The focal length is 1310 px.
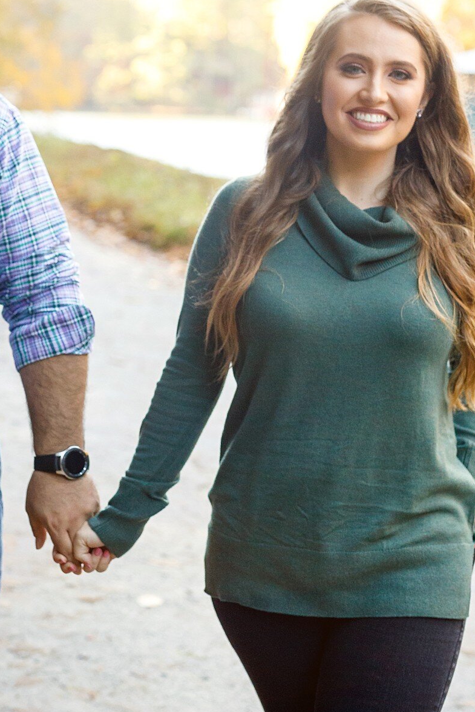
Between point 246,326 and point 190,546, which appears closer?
point 246,326

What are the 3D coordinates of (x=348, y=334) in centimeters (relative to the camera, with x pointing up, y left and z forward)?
(4, -19, 226)

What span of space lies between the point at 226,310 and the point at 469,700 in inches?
104

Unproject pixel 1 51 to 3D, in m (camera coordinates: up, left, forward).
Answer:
(3.81, 2.96, 16.11)

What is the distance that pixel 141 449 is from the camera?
8.37 ft

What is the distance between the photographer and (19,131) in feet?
8.46

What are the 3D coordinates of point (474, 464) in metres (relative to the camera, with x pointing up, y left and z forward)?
(-0.20, -0.44, 2.49)

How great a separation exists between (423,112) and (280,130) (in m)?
0.28

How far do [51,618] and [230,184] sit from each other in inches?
118

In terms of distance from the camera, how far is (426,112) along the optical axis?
252 centimetres

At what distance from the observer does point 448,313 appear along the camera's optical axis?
2.32 metres

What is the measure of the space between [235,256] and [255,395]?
254mm

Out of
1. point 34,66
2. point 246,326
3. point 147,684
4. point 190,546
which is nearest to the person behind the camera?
point 246,326

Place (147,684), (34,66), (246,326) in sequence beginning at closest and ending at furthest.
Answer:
1. (246,326)
2. (147,684)
3. (34,66)

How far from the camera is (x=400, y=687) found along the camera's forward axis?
226 centimetres

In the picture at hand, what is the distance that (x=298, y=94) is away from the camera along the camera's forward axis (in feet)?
8.24

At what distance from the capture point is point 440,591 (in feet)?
7.50

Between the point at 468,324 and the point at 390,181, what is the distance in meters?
0.32

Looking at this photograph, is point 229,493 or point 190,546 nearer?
point 229,493

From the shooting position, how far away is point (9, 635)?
4901mm

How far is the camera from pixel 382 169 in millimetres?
2470

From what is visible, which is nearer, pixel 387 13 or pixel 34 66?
pixel 387 13

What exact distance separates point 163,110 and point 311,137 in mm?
36657
